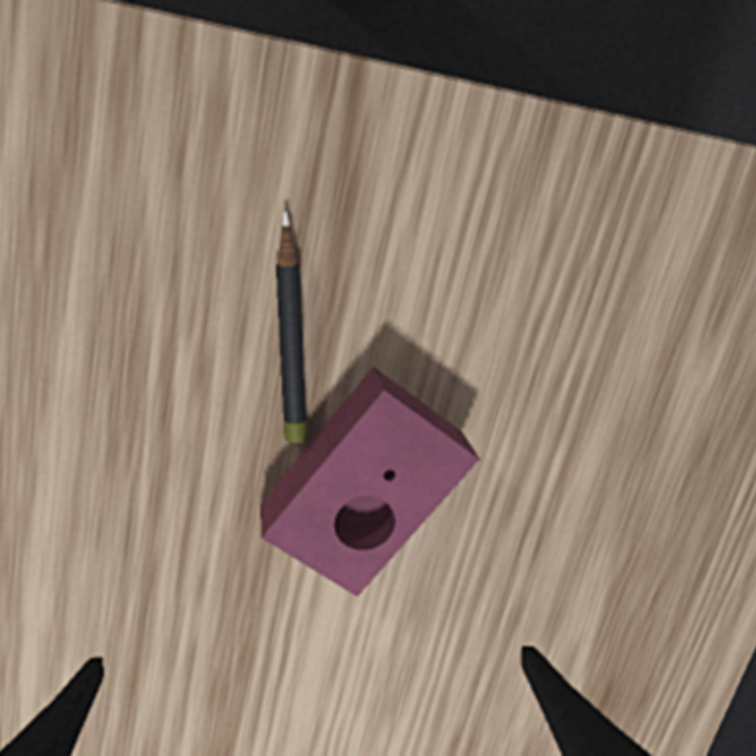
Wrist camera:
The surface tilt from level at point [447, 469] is 0°.
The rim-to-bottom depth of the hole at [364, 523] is 2.4 centimeters.
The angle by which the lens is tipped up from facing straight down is 22°.
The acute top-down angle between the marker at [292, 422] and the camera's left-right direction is 90°.
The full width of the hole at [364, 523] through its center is 4.0 centimeters.
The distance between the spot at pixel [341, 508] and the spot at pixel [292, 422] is 7.0 centimeters.
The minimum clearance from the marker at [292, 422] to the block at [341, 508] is 0.7 centimeters.
